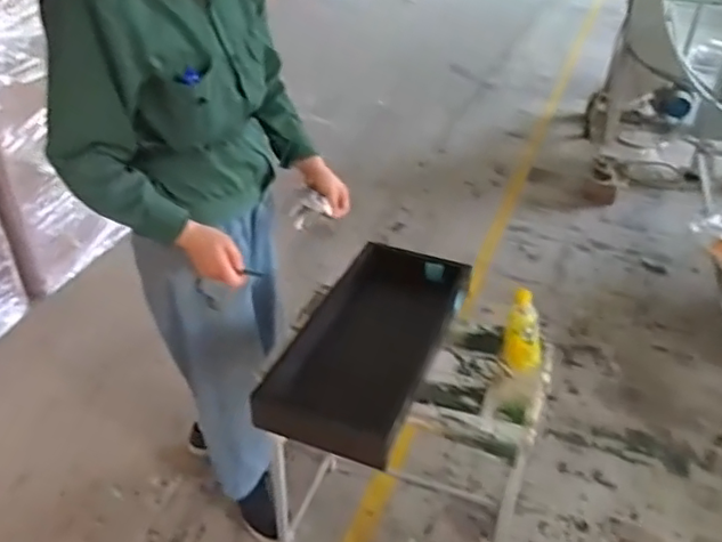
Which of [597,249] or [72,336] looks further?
[597,249]

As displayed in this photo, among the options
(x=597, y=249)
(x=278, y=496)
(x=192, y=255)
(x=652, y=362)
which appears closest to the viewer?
(x=192, y=255)

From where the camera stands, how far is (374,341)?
126.5 cm

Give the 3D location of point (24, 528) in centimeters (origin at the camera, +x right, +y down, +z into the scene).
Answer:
(-84.4, 64.6, 166.8)

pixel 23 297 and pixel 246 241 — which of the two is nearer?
pixel 246 241

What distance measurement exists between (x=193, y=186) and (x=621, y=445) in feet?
4.591

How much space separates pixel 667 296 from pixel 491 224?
81.0 centimetres

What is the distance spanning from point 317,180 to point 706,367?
1599mm

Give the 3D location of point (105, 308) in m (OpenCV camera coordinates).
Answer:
(-0.847, 0.125, 2.203)

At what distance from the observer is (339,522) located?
165.2 cm

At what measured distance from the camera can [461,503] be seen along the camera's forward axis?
1.766m

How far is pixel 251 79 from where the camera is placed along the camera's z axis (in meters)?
1.188

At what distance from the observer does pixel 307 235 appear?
2900mm

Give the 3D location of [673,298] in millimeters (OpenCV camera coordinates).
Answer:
(1109, 97, 2336)

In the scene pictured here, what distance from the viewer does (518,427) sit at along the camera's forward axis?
3.808ft

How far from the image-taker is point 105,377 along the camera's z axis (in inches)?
80.27

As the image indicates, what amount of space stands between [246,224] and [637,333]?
5.100 ft

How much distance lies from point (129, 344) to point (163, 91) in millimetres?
1257

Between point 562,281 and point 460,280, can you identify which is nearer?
point 460,280

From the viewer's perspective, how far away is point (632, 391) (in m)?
2.065

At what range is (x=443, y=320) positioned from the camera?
1318 millimetres

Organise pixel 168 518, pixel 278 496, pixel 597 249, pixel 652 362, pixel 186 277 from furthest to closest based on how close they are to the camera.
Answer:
1. pixel 597 249
2. pixel 652 362
3. pixel 168 518
4. pixel 278 496
5. pixel 186 277

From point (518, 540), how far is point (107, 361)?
52.02 inches
